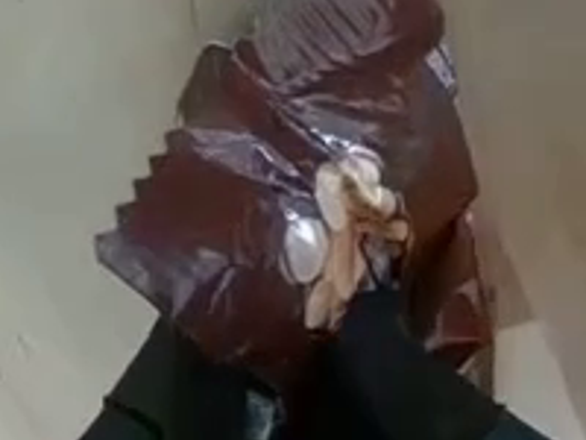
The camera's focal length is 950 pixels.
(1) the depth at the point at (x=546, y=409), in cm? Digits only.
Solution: 11.5
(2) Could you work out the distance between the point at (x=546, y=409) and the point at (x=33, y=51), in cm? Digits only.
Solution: 7.3
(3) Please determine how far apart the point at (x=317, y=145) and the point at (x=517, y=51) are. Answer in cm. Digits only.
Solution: 2.3
